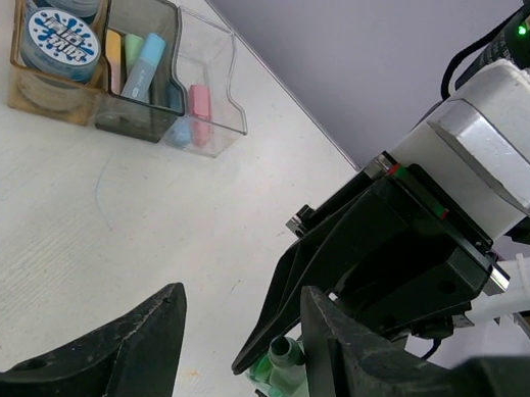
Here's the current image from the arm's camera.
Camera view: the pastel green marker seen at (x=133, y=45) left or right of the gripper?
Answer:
Measured against the claw, the pastel green marker seen at (x=133, y=45) lies left.
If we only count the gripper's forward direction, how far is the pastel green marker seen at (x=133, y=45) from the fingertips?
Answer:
Depth-wise, along the approach, the pastel green marker seen at (x=133, y=45) lies in front of the fingers by 15.8 in.
